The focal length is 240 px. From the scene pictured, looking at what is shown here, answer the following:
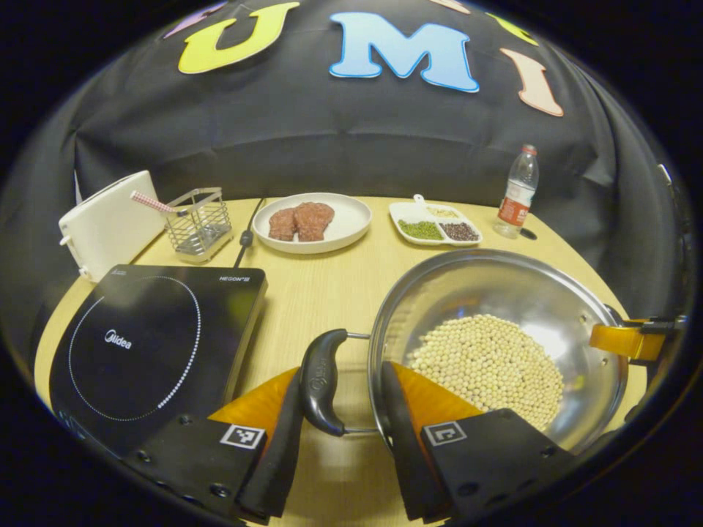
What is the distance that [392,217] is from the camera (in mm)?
452

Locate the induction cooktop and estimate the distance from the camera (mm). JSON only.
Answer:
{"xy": [154, 348], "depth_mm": 143}

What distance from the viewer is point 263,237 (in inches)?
14.12

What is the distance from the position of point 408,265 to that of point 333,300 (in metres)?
0.134

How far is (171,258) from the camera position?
35.0cm

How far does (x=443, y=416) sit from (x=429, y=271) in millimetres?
149

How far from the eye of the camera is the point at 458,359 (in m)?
0.193

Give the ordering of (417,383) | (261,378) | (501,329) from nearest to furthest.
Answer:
1. (417,383)
2. (261,378)
3. (501,329)

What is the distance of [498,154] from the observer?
0.465m

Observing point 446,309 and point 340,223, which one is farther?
point 340,223

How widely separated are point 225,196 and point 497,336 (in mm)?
682

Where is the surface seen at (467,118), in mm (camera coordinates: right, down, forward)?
(290, -403, 415)

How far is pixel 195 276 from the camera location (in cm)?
23.1

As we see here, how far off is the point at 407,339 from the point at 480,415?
135 mm

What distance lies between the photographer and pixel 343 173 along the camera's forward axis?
0.531m

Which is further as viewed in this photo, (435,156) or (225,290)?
(435,156)

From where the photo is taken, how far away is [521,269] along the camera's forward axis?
0.219 metres

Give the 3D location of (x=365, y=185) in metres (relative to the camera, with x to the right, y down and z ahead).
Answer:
(0.035, -0.220, 0.553)
